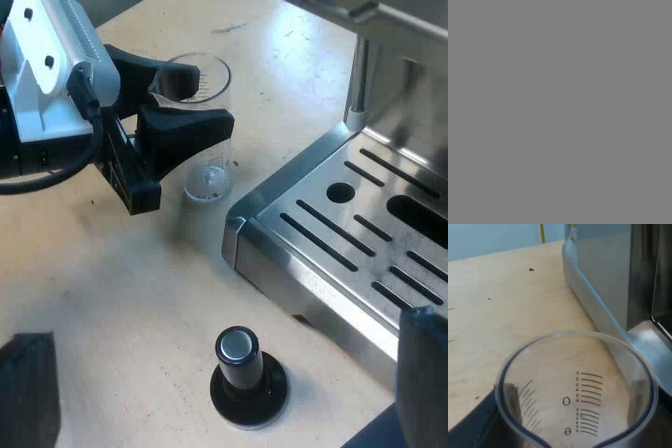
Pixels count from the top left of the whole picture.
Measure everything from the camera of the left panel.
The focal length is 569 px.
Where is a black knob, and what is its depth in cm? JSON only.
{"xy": [241, 368], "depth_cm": 31.8}
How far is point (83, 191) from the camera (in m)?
0.51
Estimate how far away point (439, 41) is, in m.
0.18
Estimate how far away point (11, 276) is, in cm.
46.2
